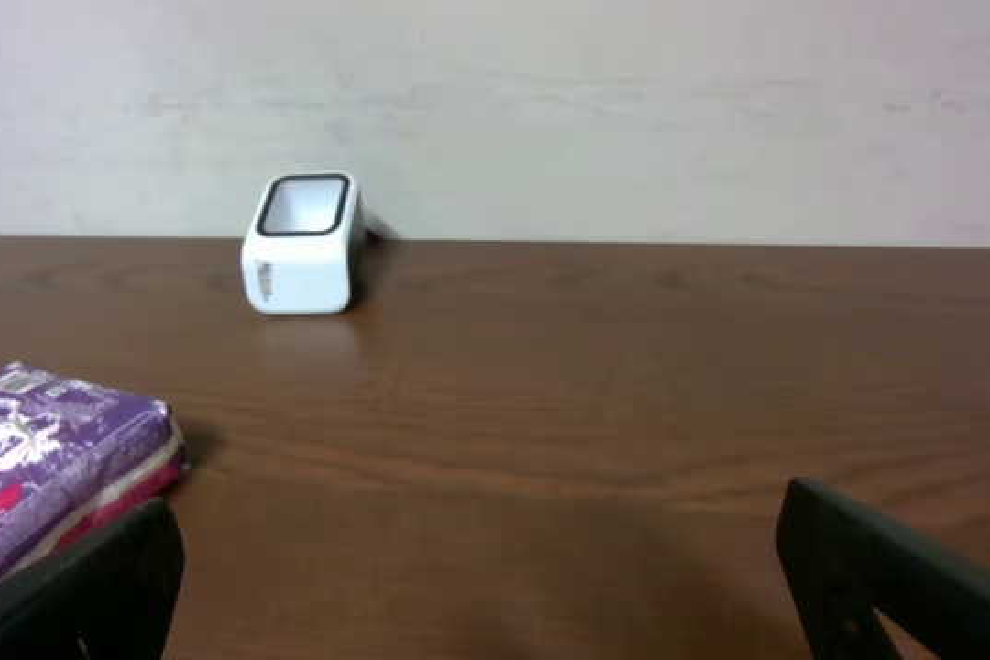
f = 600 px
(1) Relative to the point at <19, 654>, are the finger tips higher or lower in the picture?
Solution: higher
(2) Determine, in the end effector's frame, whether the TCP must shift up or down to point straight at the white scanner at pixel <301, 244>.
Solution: down
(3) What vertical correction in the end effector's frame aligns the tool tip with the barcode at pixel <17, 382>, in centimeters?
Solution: down 9.6 cm
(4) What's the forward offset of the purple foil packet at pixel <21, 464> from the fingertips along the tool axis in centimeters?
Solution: 14.8 cm
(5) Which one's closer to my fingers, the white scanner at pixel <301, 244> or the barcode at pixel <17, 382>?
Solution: the barcode
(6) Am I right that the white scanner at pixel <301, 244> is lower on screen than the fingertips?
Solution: no
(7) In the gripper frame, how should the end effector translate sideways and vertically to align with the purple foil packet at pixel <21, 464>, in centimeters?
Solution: left 20.7 cm, down 10.0 cm
